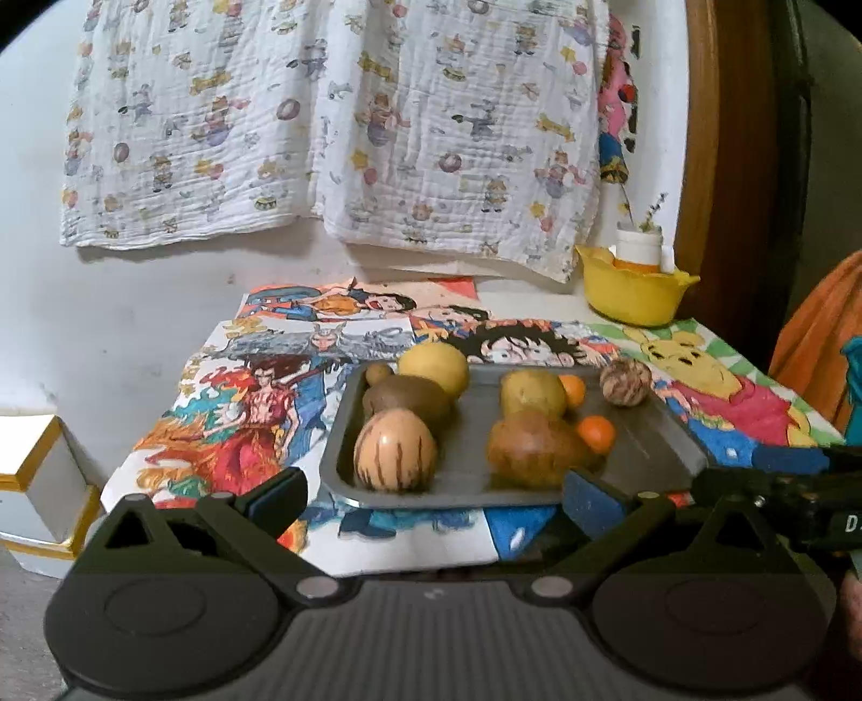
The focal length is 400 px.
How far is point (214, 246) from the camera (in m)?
0.566
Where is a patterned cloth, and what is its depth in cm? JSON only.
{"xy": [441, 125], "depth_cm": 52.9}
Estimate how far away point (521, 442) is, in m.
0.244
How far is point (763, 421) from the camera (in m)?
0.357
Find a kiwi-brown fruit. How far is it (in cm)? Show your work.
Position in the image: (420, 395)
Edge pixels: (364, 393), (451, 409)
Apparent size = √((451 - 364)² + (409 - 393)²) = 88 px
Actual size ≈ 6.6 cm
Depth = focal length × actual size / apparent size = 400 × 6.6 / 88 = 30.0 cm
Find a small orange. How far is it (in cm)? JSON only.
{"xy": [597, 432], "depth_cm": 28.9}
